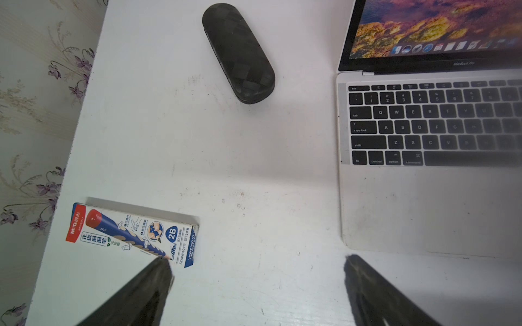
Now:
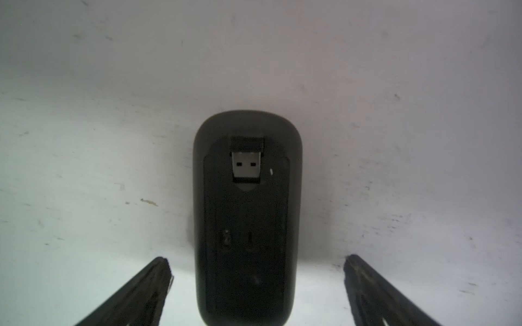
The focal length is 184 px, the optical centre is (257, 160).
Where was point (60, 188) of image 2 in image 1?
out of view
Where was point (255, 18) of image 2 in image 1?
[454, 291]
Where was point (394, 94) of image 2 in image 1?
out of view
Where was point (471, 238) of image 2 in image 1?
out of view
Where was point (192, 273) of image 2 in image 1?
out of view
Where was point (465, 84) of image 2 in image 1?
out of view
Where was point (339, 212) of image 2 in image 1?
out of view
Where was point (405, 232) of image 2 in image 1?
out of view
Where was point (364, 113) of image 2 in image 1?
out of view
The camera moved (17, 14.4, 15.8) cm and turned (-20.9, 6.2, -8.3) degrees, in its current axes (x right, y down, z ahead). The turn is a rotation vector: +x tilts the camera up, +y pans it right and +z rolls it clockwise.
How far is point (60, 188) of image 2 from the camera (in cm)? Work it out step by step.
Same point in image 1: out of view, so can't triangulate
Estimated depth ≈ 11.1 cm
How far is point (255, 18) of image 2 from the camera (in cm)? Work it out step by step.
Same point in image 1: (454, 291)
Lens distortion: small, but non-square pixels can throw off triangulation
Estimated depth ≈ 9.5 cm
